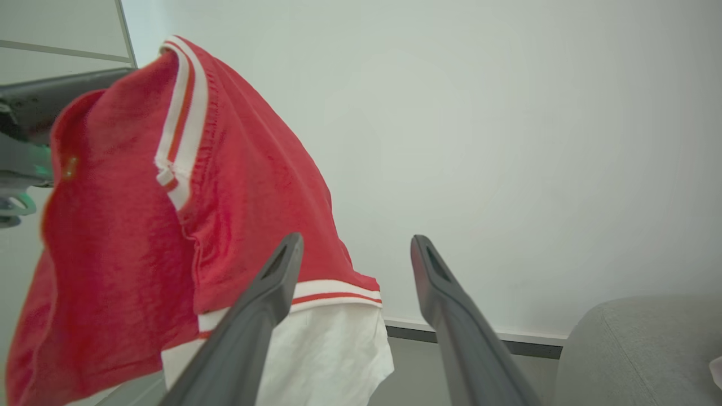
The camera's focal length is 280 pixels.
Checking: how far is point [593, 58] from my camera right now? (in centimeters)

~48.3 centimeters

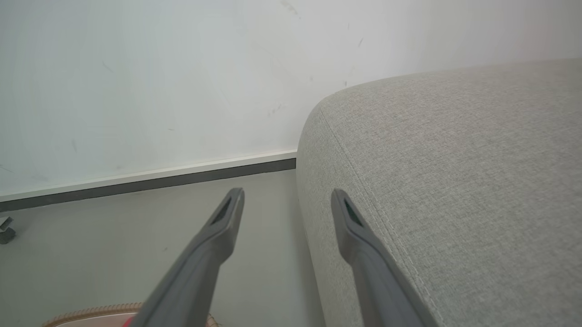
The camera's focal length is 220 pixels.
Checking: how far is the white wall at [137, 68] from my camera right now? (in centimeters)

~48.9 centimeters

